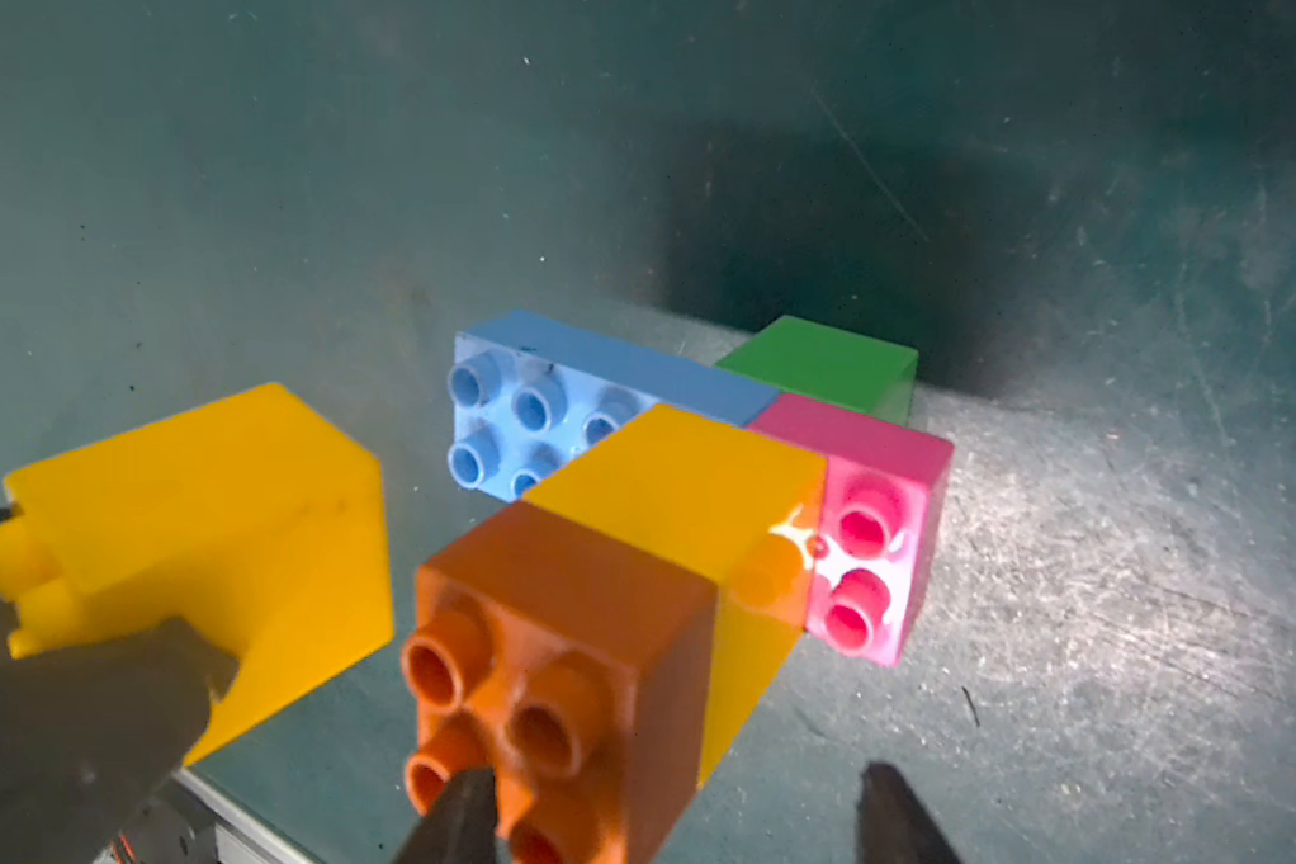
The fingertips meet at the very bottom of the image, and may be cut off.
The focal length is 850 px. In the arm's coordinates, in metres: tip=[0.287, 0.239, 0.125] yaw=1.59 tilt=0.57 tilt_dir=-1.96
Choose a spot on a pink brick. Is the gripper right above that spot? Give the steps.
Pink brick: at (888, 468)
Going straight down, the gripper lands at: (649, 826)
Gap right in the image ~ 0.009 m
Gap up in the image ~ 0.022 m
Image right, in the arm's axes = (cos(yaw), sin(yaw)) = (cos(1.59), sin(1.59)) = (-0.019, 1.000)
Image up, in the arm's axes = (-sin(yaw), cos(yaw)) = (-1.000, -0.019)
Move = gap right * image right + gap up * image up = 0.009 * (-0.019, 1.000) + 0.022 * (-1.000, -0.019) = (-0.022, 0.009) m
New position = tip + move = (0.287, 0.239) + (-0.022, 0.009) = (0.265, 0.248) m
Length of the move = sqrt((-0.022)**2 + 0.009**2) = 0.024 m
Lined up (within 0.02 m)? 0.024 >= 0.02, so no
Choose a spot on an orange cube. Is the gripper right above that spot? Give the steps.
Orange cube: at (558, 654)
Going straight down, the gripper lands at: (649, 826)
Gap right in the image ~ -0.010 m
Gap up in the image ~ 0.019 m
Image right, in the arm's axes = (cos(yaw), sin(yaw)) = (cos(1.59), sin(1.59)) = (-0.019, 1.000)
Image up, in the arm's axes = (-sin(yaw), cos(yaw)) = (-1.000, -0.019)
Move = gap right * image right + gap up * image up = -0.010 * (-0.019, 1.000) + 0.019 * (-1.000, -0.019) = (-0.019, -0.010) m
New position = tip + move = (0.287, 0.239) + (-0.019, -0.010) = (0.268, 0.229) m
Length of the move = sqrt((-0.019)**2 + (-0.010)**2) = 0.021 m
Lined up (within 0.02 m)? 0.021 >= 0.02, so no
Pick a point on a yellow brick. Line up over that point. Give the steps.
Yellow brick: at (212, 517)
Going straight down, the gripper lands at: (649, 826)
Gap right in the image ~ -0.060 m
Gap up in the image ~ 0.025 m
Image right, in the arm's axes = (cos(yaw), sin(yaw)) = (cos(1.59), sin(1.59)) = (-0.019, 1.000)
Image up, in the arm's axes = (-sin(yaw), cos(yaw)) = (-1.000, -0.019)
Move = gap right * image right + gap up * image up = -0.060 * (-0.019, 1.000) + 0.025 * (-1.000, -0.019) = (-0.024, -0.060) m
New position = tip + move = (0.287, 0.239) + (-0.024, -0.060) = (0.263, 0.179) m
Length of the move = sqrt((-0.024)**2 + (-0.060)**2) = 0.065 m
Lined up before the move (within 0.02 m)? 0.065 >= 0.02, so no
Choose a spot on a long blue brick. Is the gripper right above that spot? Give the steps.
Long blue brick: at (549, 385)
Going straight down, the gripper lands at: (649, 826)
Gap right in the image ~ -0.056 m
Gap up in the image ~ 0.025 m
Image right, in the arm's axes = (cos(yaw), sin(yaw)) = (cos(1.59), sin(1.59)) = (-0.019, 1.000)
Image up, in the arm's axes = (-sin(yaw), cos(yaw)) = (-1.000, -0.019)
Move = gap right * image right + gap up * image up = -0.056 * (-0.019, 1.000) + 0.025 * (-1.000, -0.019) = (-0.024, -0.056) m
New position = tip + move = (0.287, 0.239) + (-0.024, -0.056) = (0.263, 0.183) m
Length of the move = sqrt((-0.024)**2 + (-0.056)**2) = 0.061 m
Lined up (within 0.02 m)? 0.061 >= 0.02, so no
